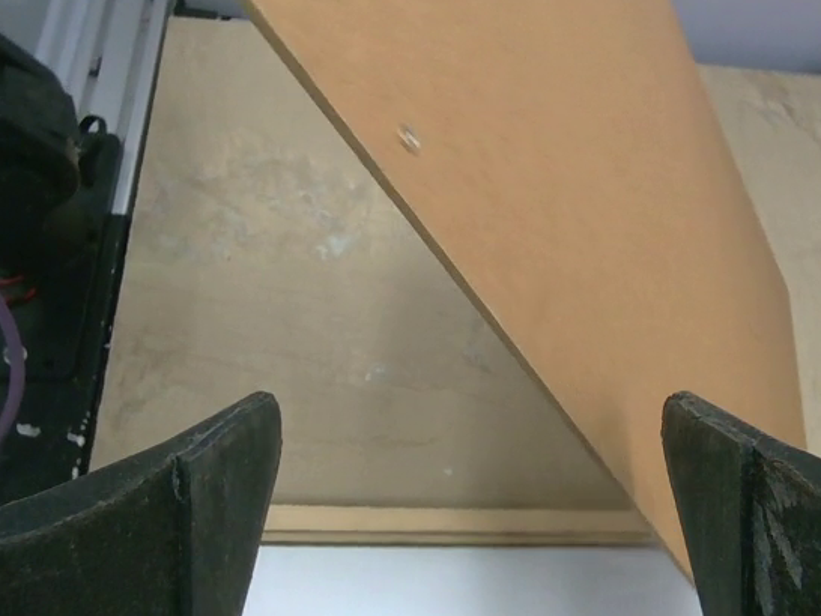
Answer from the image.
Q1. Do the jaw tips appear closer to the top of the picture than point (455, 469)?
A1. Yes.

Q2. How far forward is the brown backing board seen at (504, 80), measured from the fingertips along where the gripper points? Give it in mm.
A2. About 65 mm.

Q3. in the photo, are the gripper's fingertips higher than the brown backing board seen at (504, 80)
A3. No.

